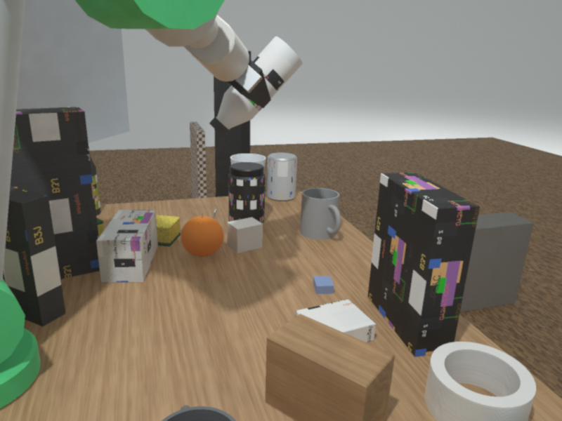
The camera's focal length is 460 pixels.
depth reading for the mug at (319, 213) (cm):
91.6
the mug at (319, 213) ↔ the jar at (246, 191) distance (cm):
15.7
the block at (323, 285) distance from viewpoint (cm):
72.9
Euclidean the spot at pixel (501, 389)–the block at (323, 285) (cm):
29.0
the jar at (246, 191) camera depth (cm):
94.6
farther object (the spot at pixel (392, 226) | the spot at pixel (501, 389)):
spot at pixel (392, 226)
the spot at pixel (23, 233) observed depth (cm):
58.0
